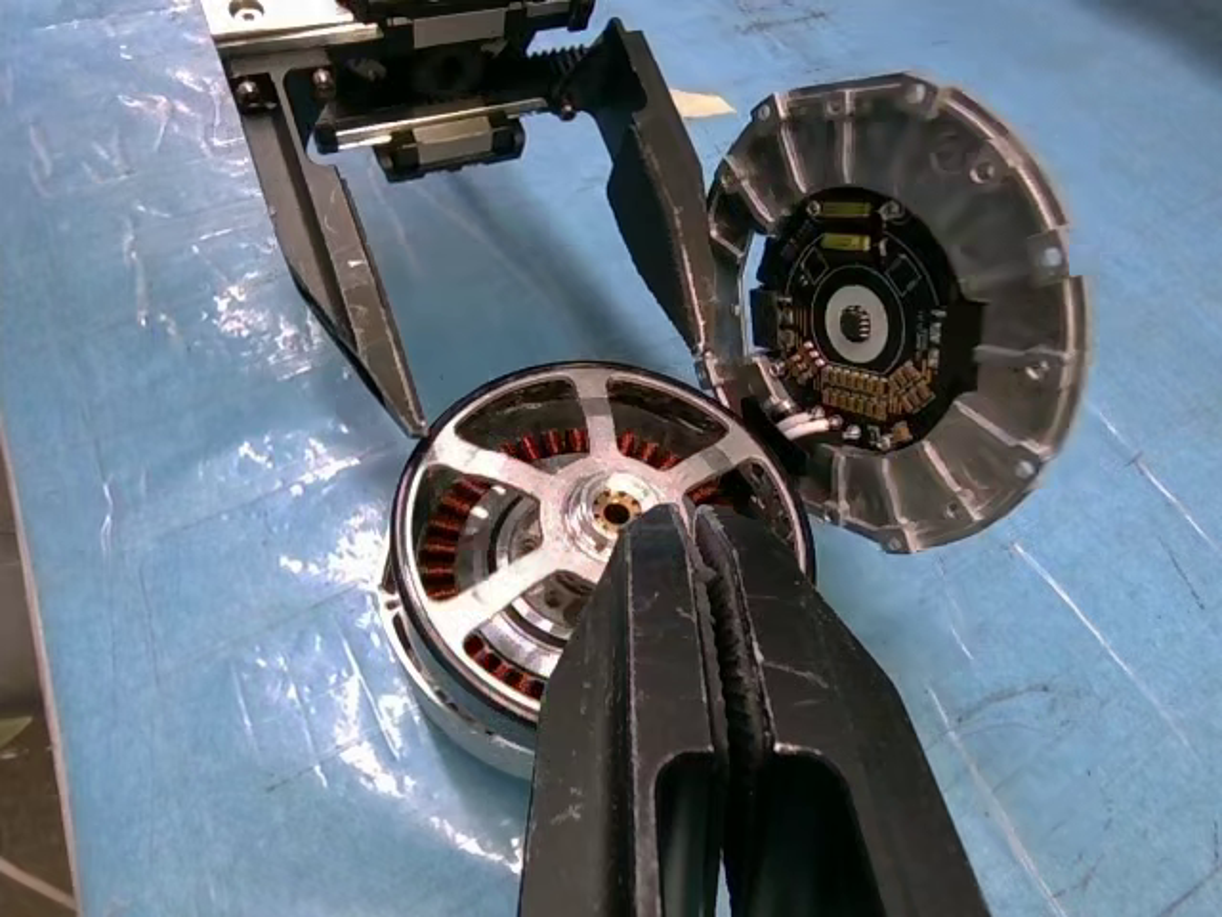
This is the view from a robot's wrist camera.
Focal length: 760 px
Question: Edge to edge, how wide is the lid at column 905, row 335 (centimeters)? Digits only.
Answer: 7.2

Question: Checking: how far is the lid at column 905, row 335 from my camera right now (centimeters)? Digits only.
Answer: 13.9

